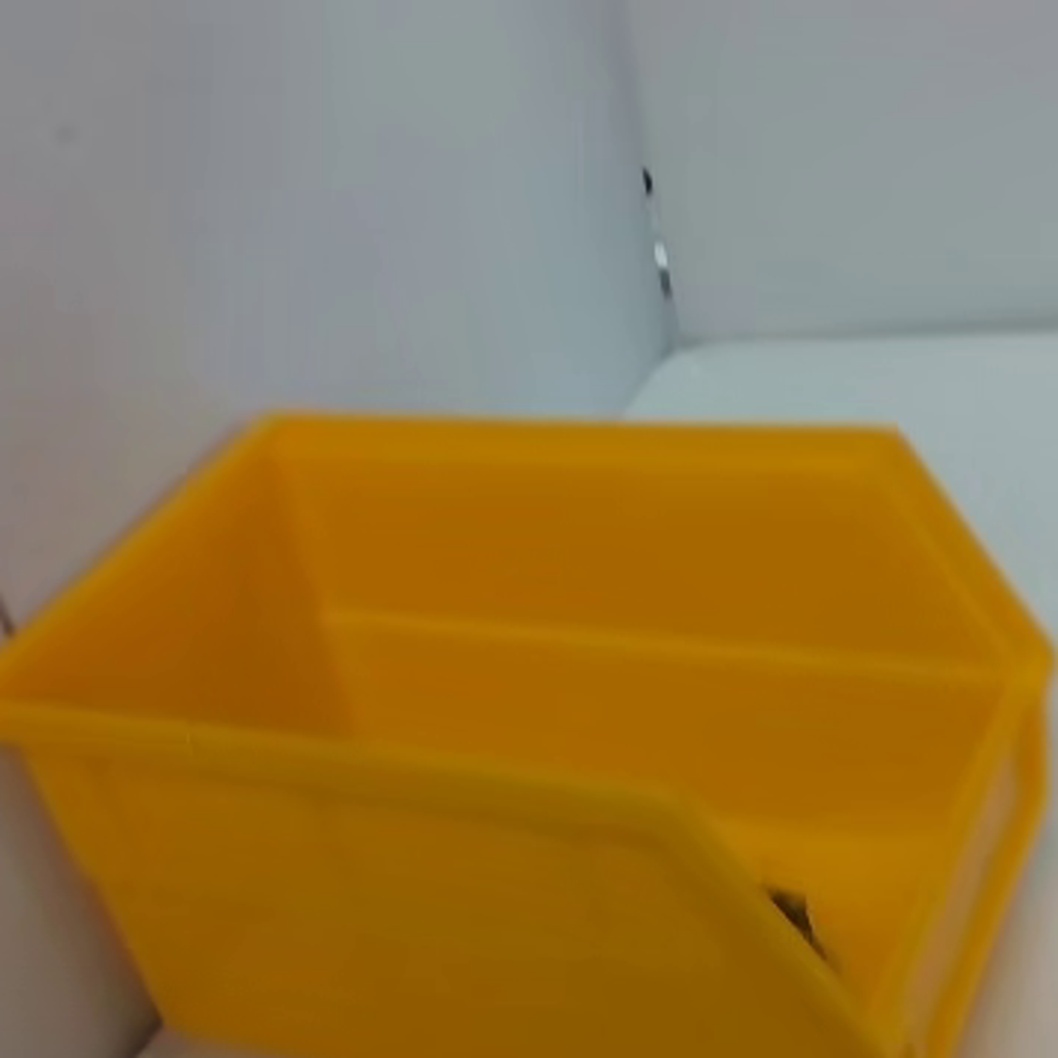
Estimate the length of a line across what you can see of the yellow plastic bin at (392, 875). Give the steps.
Actual span ≈ 24.3 cm
Opposite edges: (19, 637), (1029, 833)
Span in the image = √((1029 - 19)² + (833 - 637)²) = 1029 px
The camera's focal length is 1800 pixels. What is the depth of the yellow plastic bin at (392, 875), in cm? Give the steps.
Distance from the camera = focal length × actual span / span in the image = 1800 × 24.3 / 1029 = 42.5 cm
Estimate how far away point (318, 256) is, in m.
0.54
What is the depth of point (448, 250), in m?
0.61
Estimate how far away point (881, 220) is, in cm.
72.1
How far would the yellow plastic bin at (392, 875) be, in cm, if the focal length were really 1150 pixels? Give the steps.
Distance from the camera = focal length × actual span / span in the image = 1150 × 24.3 / 1029 = 27.2 cm
